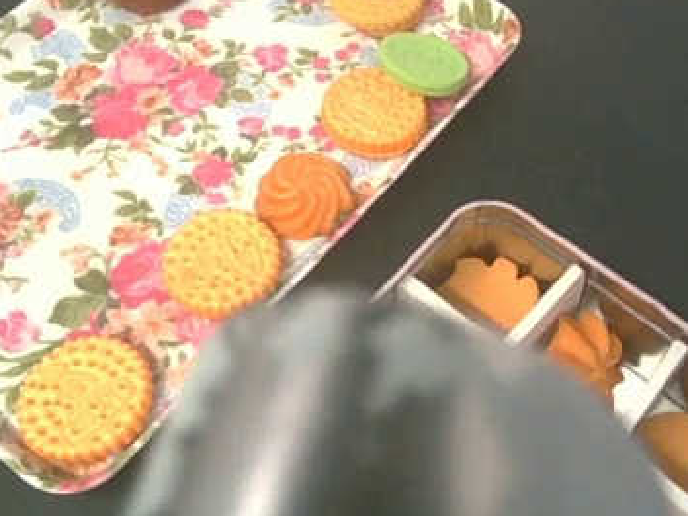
**Question:** Is point 182,356 or point 42,102 the nearer one?
**Answer:** The nearer to the camera, of point 182,356 and point 42,102, is point 182,356.

**Question:** In this photo, does point 12,28 lie less than 100 cm from the point the shot was taken from? Write 1 for yes and 0 for no.
**Answer:** 1

**Question:** Along the viewing direction, how far away is point 104,188?
**Answer:** The range from the camera to point 104,188 is 38.3 cm.

**Question:** Is the distance from the camera to point 18,272 smaller than the distance from the camera to point 427,6? Write 1 for yes and 0 for no.
**Answer:** 1

**Question:** Please give distance of point 427,6 from point 18,272.
**Answer:** The real-world distance between point 427,6 and point 18,272 is approximately 22.8 cm.

**Question:** Depth estimate for point 215,161, please.
**Answer:** Looking through the camera, point 215,161 is about 38.7 cm away.

